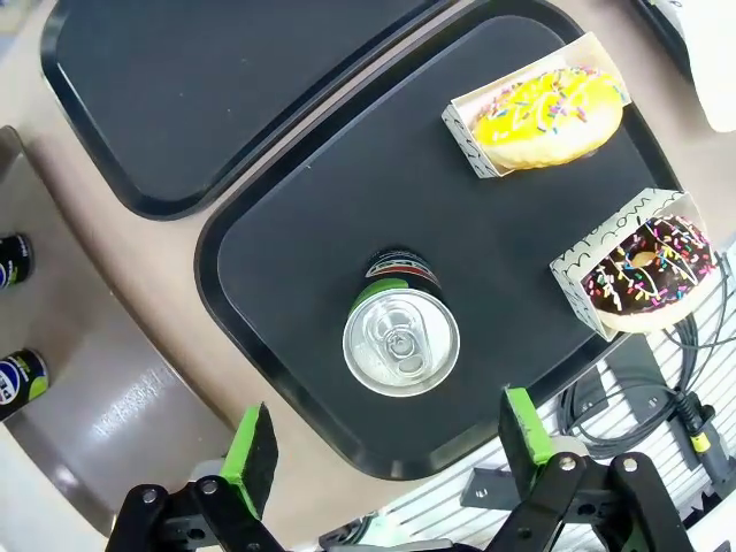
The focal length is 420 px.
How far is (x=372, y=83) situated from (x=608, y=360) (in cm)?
41.5

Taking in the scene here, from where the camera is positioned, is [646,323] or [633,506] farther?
[646,323]

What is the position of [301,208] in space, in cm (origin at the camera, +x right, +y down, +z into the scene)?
(-4.6, -5.1, 28.7)

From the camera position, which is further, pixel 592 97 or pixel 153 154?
pixel 153 154

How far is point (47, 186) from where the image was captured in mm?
291

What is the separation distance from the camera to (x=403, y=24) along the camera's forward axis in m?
0.252

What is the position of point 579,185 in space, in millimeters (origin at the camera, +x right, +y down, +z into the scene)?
(154, -70, 272)

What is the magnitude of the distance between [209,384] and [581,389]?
41.4 centimetres

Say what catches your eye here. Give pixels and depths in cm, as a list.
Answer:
- can (400,342): 18.4 cm

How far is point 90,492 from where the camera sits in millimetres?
370

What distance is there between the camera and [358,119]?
271 mm

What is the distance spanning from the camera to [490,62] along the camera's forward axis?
0.256 m

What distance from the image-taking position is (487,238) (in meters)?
0.285

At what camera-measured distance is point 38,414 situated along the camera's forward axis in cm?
35.0

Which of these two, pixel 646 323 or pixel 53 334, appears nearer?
pixel 646 323

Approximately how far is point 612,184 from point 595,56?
103 millimetres

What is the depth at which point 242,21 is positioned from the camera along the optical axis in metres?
0.256

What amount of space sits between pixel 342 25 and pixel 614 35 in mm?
210
